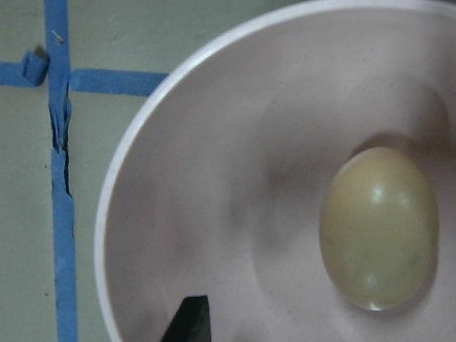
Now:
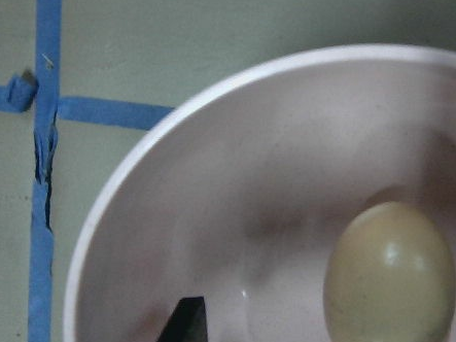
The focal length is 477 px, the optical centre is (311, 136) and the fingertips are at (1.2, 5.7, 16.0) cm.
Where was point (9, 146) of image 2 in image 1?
[26, 119]
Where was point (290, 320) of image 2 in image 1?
[296, 265]
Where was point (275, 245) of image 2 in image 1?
[278, 196]
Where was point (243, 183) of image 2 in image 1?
[245, 139]
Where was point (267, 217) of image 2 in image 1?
[269, 170]
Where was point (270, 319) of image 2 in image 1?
[277, 264]
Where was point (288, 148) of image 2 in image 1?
[285, 102]
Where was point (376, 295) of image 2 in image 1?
[365, 229]
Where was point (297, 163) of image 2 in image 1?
[294, 117]
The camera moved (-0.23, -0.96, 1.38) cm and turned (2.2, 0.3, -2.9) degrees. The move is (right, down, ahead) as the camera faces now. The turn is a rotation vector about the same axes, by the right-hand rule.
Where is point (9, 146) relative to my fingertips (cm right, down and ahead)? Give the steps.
In image 1: (26, 119)
Lens distortion: small
Without the rotation = (26, 119) rotated by (-2.2, -0.3, 2.9) degrees = (24, 123)
Disparity in y = 123 − 146 = -23 px
Pixels from centre = 123 − 136 = -13 px
Depth = (focal length × move down − pixels from centre × move ahead) ÷ disparity = (477 × (-0.96) − (-13) × 1.38) ÷ (-23) = (-457.92 − (-17.94)) ÷ (-23) = -439.98 ÷ (-23) = 19.1 cm
Right of the camera = (x − centre x) × depth ÷ focal length = (9 − 311) × 19.1 ÷ 477 = -12.1 cm
Down from the camera = (y − centre y) × depth ÷ focal length = (146 − 136) × 19.1 ÷ 477 = 0.4 cm
From the fingertips = (right, down, depth) − fingertips = (-12.1, 0.4, 19.1) − (1.2, 5.7, 16.0) = (-13.3, -5.3, 3.1) cm
Would the fingertips close on that exact spot? no
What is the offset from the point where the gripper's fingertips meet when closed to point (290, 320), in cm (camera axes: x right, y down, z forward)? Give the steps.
In image 1: (296, 265)
Lens distortion: small
Without the rotation = (296, 265) rotated by (-2.2, -0.3, 2.9) degrees = (286, 284)
Disparity in y = 284 − 320 = -36 px
Pixels from centre = 284 − 136 = 148 px
Depth = (focal length × move down − pixels from centre × move ahead) ÷ disparity = (477 × (-0.96) − 148 × 1.38) ÷ (-36) = (-457.92 − 204.24) ÷ (-36) = -662.16 ÷ (-36) = 18.4 cm
Right of the camera = (x − centre x) × depth ÷ focal length = (290 − 311) × 18.4 ÷ 477 = -0.8 cm
Down from the camera = (y − centre y) × depth ÷ focal length = (320 − 136) × 18.4 ÷ 477 = 7.1 cm
From the fingertips = (right, down, depth) − fingertips = (-0.8, 7.1, 18.4) − (1.2, 5.7, 16.0) = (-2.0, 1.4, 2.4) cm
Would the fingertips close on that exact spot? no
